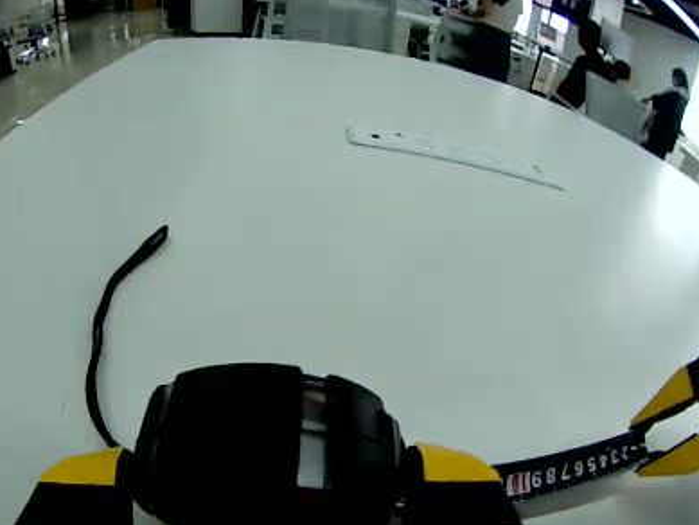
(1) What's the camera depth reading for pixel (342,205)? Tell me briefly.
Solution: Estimated at 29.9 centimeters.
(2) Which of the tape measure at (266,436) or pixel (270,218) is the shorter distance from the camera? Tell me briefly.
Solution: Closer: the tape measure at (266,436)
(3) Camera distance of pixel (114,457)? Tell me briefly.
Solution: 7.8 centimeters from the camera.
